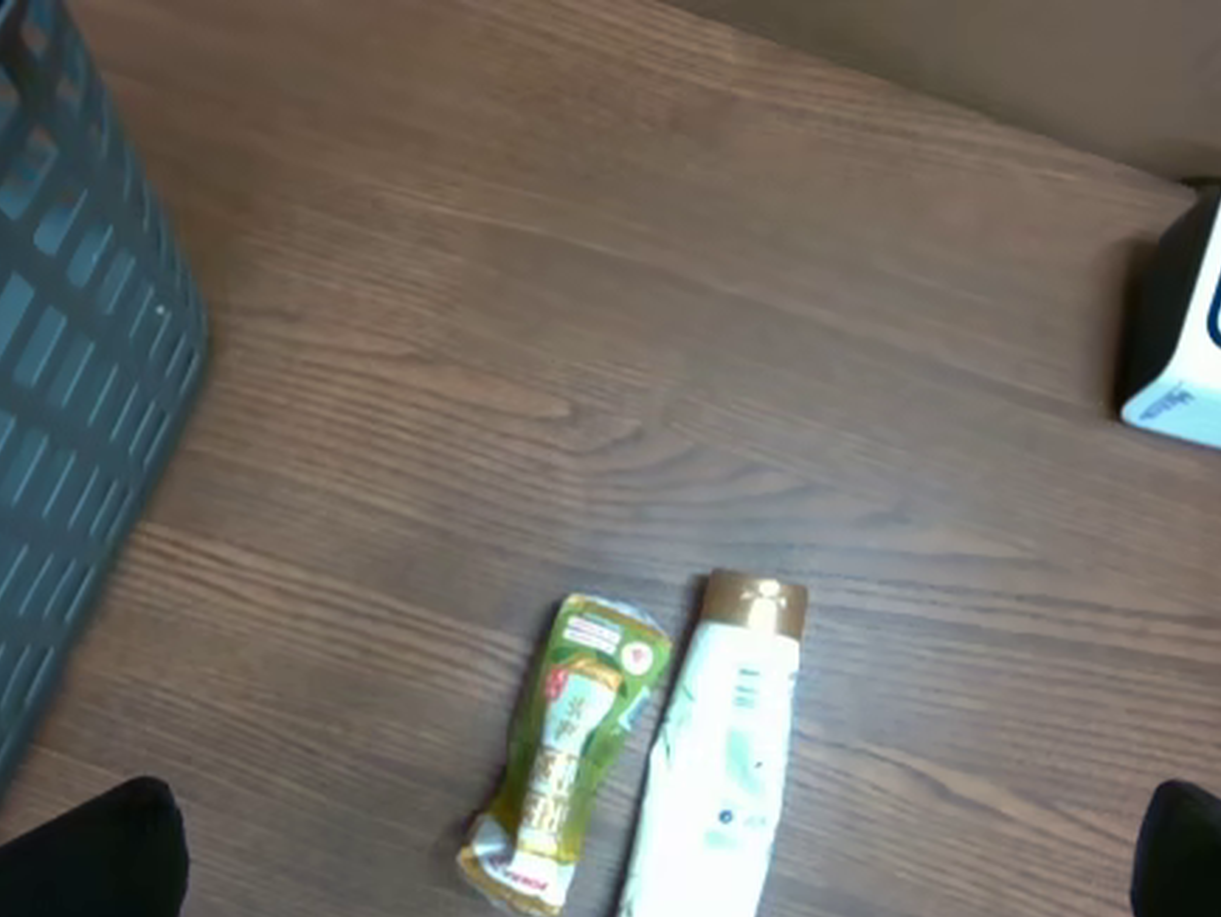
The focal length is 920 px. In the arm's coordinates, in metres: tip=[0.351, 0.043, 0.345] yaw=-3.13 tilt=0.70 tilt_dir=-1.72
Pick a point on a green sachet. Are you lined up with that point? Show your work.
Green sachet: pixel (564, 744)
Where the gripper would land if it went straight down: (543, 755)
Gap right in the image ≈ 0.009 m
Gap up in the image ≈ 0.004 m
Image right, in the arm's axes = (cos(yaw), sin(yaw)) = (cos(-3.13), sin(-3.13)) = (-1.000, -0.012)
Image up, in the arm's axes = (-sin(yaw), cos(yaw)) = (0.012, -1.000)
Move = gap right × image right + gap up × image up = 0.009 × (-1.000, -0.012) + 0.004 × (0.012, -1.000) = (-0.009, -0.004) m
Goal = tip + move = (0.351, 0.043) + (-0.009, -0.004) = (0.342, 0.039) m
Length of the move = √((-0.009)² + (-0.004)²) = 0.010 m
Lined up (within 0.02 m)? 0.010 < 0.02, so yes
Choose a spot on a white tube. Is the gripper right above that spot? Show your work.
White tube: pixel (704, 789)
Where the gripper would land if it went straight down: (543, 755)
Gap right in the image ≈ 0.073 m
Gap up in the image ≈ -0.015 m
Image right, in the arm's axes = (cos(yaw), sin(yaw)) = (cos(-3.13), sin(-3.13)) = (-1.000, -0.012)
Image up, in the arm's axes = (-sin(yaw), cos(yaw)) = (0.012, -1.000)
Move = gap right × image right + gap up × image up = 0.073 × (-1.000, -0.012) + (-0.015) × (0.012, -1.000) = (-0.073, 0.014) m
Goal = tip + move = (0.351, 0.043) + (-0.073, 0.014) = (0.278, 0.057) m
Length of the move = √((-0.073)² + 0.014²) = 0.074 m
Lined up (within 0.02 m)? 0.074 ≥ 0.02, so no
